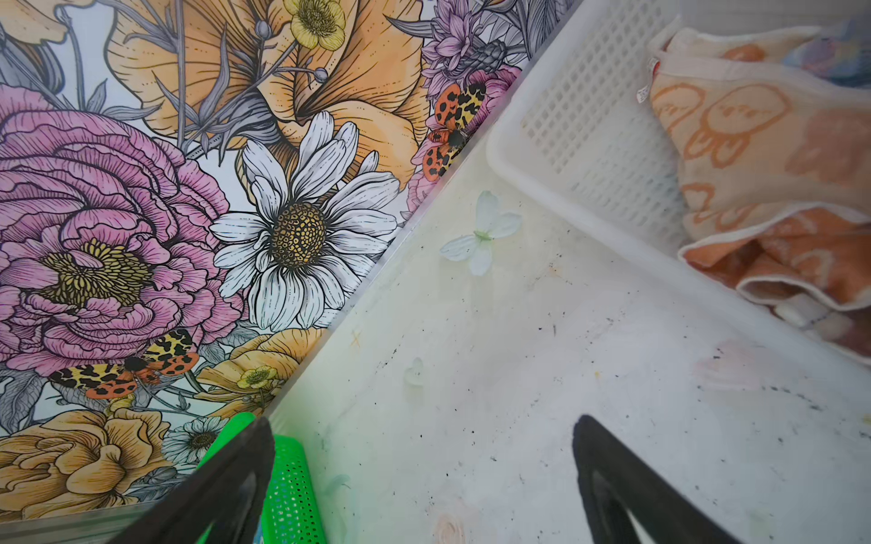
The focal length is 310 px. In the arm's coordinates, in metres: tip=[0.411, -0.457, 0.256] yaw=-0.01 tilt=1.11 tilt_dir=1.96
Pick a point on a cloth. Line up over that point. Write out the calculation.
Cloth: pixel (769, 131)
Going straight down, the gripper lands at: (593, 440)
Offset right in the image ≈ 0.172 m
Offset up in the image ≈ 0.177 m
Image right, in the arm's axes = (cos(yaw), sin(yaw)) = (cos(-0.01), sin(-0.01)) = (1.000, -0.010)
Image up, in the arm's axes = (-sin(yaw), cos(yaw)) = (0.010, 1.000)
Move = offset right × image right + offset up × image up = 0.172 × (1.000, -0.010) + 0.177 × (0.010, 1.000) = (0.174, 0.175) m
Goal = tip + move = (0.411, -0.457) + (0.174, 0.175) = (0.585, -0.282) m
Distance to move = √(0.174² + 0.175²) = 0.247 m
Already lined up (within 0.02 m)? 0.247 ≥ 0.02, so no
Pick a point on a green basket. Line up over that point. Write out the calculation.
Green basket: pixel (291, 516)
Going straight down, the gripper lands at: (593, 440)
Offset right in the image ≈ -0.351 m
Offset up in the image ≈ -0.072 m
Image right, in the arm's axes = (cos(yaw), sin(yaw)) = (cos(-0.01), sin(-0.01)) = (1.000, -0.010)
Image up, in the arm's axes = (-sin(yaw), cos(yaw)) = (0.010, 1.000)
Move = offset right × image right + offset up × image up = -0.351 × (1.000, -0.010) + (-0.072) × (0.010, 1.000) = (-0.352, -0.068) m
Goal = tip + move = (0.411, -0.457) + (-0.352, -0.068) = (0.059, -0.525) m
Distance to move = √((-0.352)² + (-0.068)²) = 0.359 m
Already lined up (within 0.02 m)? 0.359 ≥ 0.02, so no
